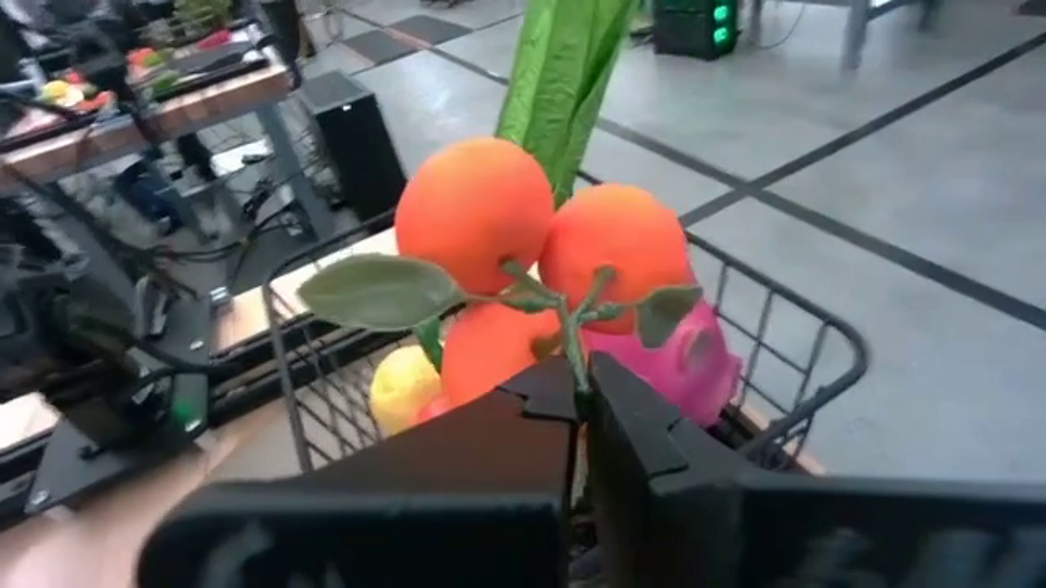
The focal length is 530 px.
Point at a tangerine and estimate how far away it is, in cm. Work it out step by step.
Location: (474, 213)
Edges: (416, 175), (539, 245)
Apparent size = √((539 − 416)² + (245 − 175)²) = 142 px
Real size ≈ 4.0 cm
Distance from the camera = focal length × real size ÷ apparent size = 530 × 4.0 ÷ 142 = 14.9 cm
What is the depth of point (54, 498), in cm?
37.4
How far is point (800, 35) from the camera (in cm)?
325.2
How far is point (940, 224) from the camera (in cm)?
167.5
